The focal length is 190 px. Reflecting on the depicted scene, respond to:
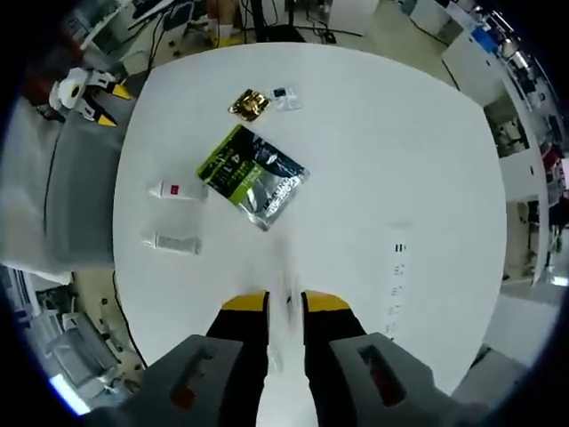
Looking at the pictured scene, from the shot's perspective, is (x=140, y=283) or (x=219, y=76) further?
(x=219, y=76)

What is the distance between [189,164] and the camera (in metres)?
0.298

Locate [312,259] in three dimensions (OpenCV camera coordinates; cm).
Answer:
(4.2, 7.7, 28.7)

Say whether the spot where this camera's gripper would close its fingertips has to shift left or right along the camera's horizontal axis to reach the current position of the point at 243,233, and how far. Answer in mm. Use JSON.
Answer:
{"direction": "left", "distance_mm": 78}

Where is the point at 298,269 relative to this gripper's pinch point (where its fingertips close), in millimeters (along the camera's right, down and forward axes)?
(8, 38, 157)

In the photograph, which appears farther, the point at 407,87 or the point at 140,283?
the point at 407,87

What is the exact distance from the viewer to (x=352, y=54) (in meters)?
0.325

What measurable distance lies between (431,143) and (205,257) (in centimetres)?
51.3

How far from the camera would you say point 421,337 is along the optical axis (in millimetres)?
271

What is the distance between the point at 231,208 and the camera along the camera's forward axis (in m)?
0.292

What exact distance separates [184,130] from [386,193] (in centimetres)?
39.5

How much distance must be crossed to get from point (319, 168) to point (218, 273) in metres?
0.240

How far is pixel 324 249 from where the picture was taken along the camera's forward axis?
288 millimetres

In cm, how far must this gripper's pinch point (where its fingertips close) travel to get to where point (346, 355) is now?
8.0

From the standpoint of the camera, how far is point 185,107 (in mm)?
309

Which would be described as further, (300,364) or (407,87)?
(407,87)

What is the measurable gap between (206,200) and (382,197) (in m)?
0.300

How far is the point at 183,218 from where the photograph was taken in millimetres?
290

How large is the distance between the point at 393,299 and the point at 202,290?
0.346m

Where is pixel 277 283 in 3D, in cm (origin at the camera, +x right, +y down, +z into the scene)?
(-1.3, 11.7, 28.3)

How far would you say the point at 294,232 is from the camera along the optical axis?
0.951ft

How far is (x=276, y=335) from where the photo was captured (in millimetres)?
274

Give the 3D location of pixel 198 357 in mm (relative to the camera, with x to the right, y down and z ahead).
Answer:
(-31, 52, 46)

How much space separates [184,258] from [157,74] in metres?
0.491

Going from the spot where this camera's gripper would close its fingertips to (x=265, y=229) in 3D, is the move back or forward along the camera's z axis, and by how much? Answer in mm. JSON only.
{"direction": "forward", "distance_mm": 162}
